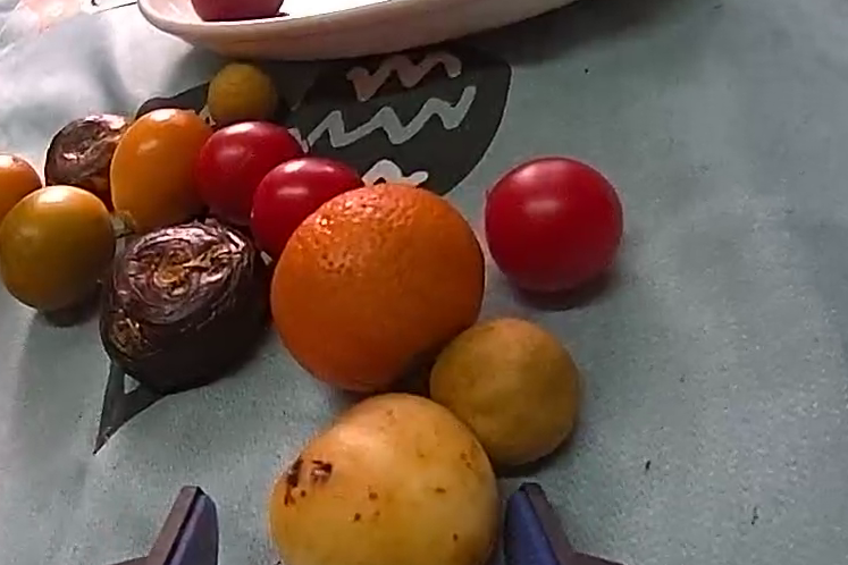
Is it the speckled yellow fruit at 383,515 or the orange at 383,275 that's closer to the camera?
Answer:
The speckled yellow fruit sits closer.
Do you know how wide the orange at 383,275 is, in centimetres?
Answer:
4.3 cm
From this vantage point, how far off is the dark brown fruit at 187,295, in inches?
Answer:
Around 6.4 in.
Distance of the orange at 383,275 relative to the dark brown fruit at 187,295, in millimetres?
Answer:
Close to 57 mm.
